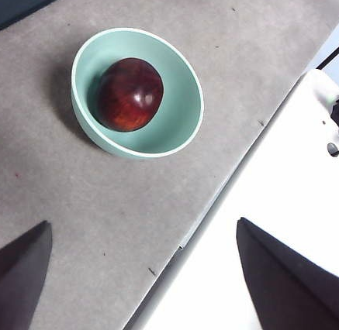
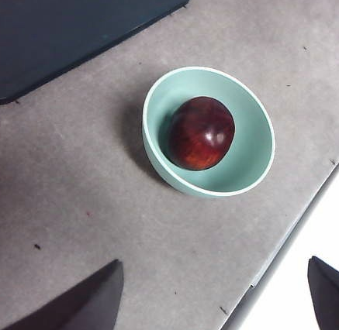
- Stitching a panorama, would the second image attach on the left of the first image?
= yes
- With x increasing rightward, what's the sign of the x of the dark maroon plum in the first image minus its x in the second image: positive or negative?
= negative
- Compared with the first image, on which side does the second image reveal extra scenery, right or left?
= left
